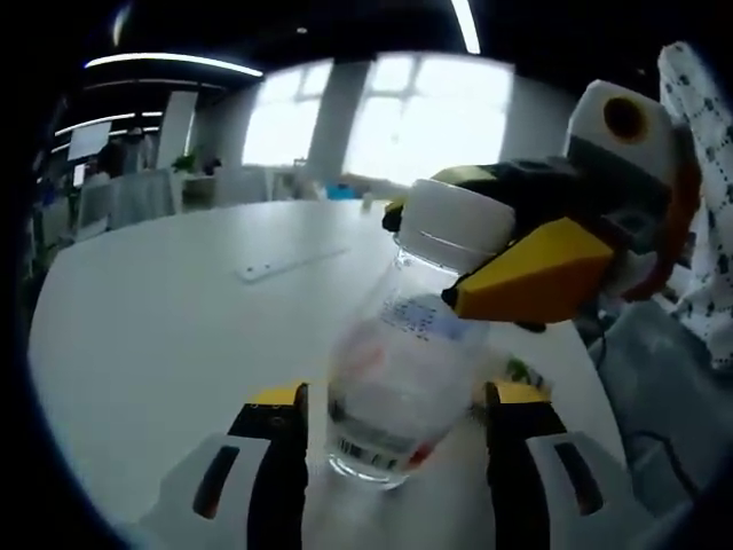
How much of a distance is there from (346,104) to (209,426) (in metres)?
3.356

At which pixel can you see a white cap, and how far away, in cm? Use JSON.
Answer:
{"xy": [455, 221], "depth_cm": 6.2}

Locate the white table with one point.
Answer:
[149, 344]

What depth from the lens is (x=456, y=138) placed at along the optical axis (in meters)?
2.155

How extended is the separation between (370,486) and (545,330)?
1.394 ft

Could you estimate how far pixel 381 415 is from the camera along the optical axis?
0.265 ft

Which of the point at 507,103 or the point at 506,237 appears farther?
the point at 507,103

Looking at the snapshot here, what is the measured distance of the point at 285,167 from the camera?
10.024ft

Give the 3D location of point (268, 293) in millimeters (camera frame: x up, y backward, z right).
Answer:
(-16, -311, -170)

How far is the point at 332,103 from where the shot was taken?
8.247 feet

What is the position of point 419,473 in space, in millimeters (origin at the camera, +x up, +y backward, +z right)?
(-141, -138, 22)

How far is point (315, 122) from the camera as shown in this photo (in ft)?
8.783

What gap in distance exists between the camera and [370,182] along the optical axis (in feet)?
8.741

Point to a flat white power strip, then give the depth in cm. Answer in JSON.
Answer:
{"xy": [292, 266], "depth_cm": 41.1}

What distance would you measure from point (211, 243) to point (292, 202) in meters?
0.683

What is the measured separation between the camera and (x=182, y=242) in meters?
0.387

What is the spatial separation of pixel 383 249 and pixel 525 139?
2260 mm

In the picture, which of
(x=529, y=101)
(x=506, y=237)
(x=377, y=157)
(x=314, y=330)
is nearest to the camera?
(x=506, y=237)

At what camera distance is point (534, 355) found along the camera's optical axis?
31.1cm

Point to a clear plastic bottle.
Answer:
(395,384)

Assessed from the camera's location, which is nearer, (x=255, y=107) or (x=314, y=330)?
(x=314, y=330)
